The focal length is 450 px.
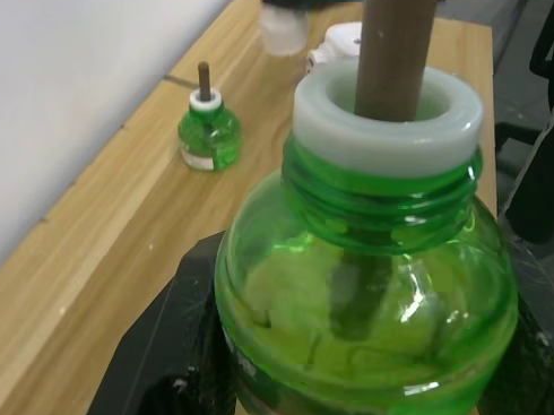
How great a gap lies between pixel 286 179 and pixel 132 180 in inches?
11.13

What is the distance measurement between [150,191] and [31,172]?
0.07 meters

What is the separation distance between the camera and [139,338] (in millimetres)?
64

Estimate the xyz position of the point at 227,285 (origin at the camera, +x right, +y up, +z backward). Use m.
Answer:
(-0.007, -0.011, -0.066)

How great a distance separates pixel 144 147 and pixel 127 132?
24 millimetres

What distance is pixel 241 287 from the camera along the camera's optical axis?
6.4cm

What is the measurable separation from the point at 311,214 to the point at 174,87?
370 millimetres

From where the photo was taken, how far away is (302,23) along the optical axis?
0.22 meters

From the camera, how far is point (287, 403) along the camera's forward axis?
6.1 centimetres

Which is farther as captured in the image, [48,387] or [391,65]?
[48,387]

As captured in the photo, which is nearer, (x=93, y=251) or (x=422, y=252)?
(x=422, y=252)

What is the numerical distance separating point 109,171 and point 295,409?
0.30 m

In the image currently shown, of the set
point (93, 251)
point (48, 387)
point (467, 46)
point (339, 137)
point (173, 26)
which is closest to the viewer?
point (339, 137)

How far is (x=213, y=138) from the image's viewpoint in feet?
1.05

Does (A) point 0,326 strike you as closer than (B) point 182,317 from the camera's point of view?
No

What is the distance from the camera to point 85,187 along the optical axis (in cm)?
32.2

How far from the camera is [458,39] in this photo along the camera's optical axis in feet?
1.73

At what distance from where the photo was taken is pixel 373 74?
5.6 centimetres

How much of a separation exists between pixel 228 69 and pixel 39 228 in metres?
0.22

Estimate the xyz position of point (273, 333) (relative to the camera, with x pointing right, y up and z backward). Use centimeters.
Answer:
(-0.1, -1.7, -6.0)

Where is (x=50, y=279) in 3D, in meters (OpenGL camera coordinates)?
(-0.130, -0.041, -0.269)

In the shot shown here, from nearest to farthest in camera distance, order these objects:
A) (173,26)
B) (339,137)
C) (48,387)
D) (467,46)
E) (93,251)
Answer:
1. (339,137)
2. (48,387)
3. (93,251)
4. (173,26)
5. (467,46)

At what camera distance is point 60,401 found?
0.724ft
